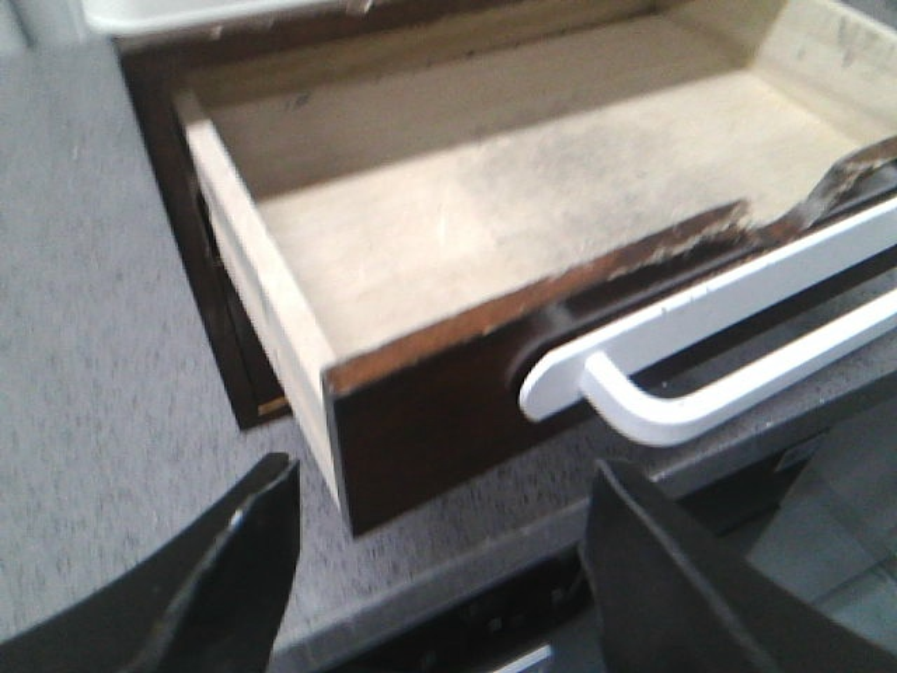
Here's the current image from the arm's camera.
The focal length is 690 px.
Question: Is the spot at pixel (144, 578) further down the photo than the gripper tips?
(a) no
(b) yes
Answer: b

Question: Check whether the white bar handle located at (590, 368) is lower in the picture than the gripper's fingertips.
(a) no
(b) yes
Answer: a

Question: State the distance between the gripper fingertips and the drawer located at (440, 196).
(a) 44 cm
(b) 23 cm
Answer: b

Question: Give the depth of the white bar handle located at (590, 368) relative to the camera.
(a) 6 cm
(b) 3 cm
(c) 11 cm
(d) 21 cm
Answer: d

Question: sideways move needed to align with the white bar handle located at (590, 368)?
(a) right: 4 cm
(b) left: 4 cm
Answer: a

